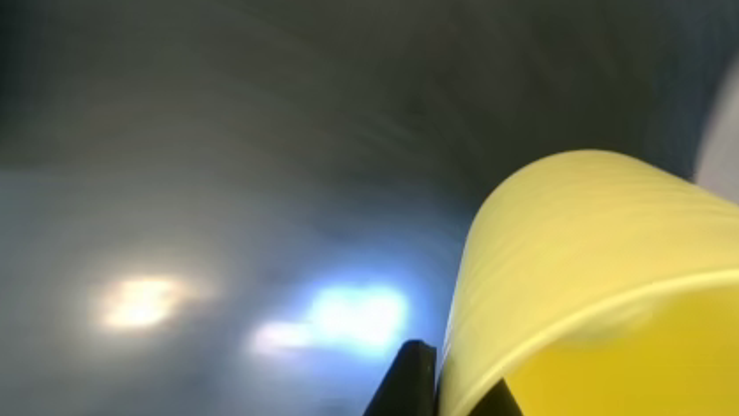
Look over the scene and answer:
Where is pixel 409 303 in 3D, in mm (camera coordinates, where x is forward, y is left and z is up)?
(207, -15, -35)

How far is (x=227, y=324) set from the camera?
20.6 cm

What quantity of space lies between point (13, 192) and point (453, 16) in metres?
0.158

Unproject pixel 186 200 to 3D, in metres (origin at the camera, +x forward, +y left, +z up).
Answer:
(0.199, 0.061, 0.002)

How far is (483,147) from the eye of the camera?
0.200 meters

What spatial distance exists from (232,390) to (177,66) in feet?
0.374

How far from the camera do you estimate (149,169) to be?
0.197 m

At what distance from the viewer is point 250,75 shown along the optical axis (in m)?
0.194

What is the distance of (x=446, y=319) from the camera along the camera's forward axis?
8.20 inches

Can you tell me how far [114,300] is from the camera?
8.00 inches

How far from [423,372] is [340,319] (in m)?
0.124

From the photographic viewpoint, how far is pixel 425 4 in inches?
7.57

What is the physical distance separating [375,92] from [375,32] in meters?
0.020

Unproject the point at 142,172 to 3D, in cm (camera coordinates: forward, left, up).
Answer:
(19.7, 7.5, 1.2)

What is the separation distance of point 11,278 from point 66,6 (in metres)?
0.092

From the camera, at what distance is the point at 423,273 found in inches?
8.11

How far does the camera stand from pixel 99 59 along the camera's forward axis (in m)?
0.191

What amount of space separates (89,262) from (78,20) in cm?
7.9
